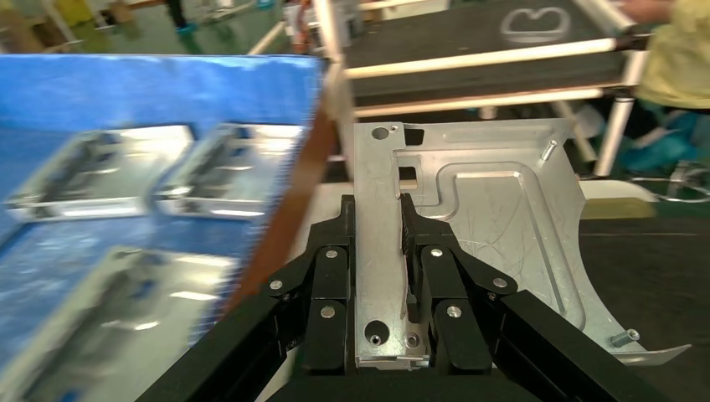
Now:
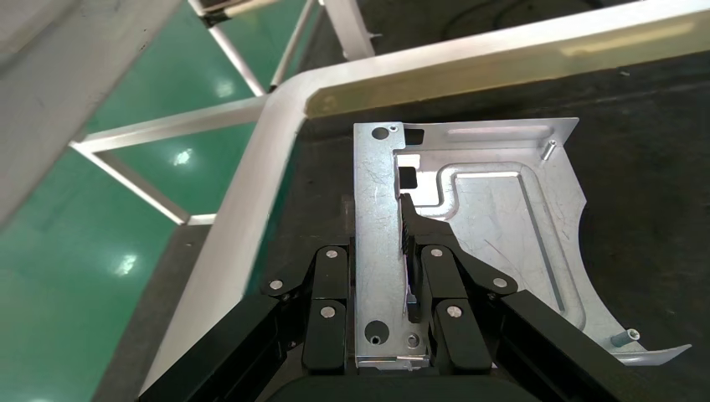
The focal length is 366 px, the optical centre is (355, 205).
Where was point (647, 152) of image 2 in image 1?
hidden
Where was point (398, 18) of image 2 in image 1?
hidden
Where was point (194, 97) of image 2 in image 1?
hidden
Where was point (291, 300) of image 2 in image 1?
on the gripper
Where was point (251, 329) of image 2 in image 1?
on the gripper
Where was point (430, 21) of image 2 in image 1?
hidden
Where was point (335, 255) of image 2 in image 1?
on the gripper
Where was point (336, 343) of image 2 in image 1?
on the gripper
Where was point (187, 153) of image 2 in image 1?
hidden
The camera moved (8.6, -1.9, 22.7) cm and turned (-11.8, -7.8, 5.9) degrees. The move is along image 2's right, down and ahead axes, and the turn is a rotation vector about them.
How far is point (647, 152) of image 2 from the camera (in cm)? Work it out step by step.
Same point in image 1: hidden, so can't triangulate
Estimated depth ~ 22.1 cm
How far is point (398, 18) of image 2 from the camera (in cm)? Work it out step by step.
Same point in image 1: hidden, so can't triangulate
Estimated depth ~ 120.4 cm
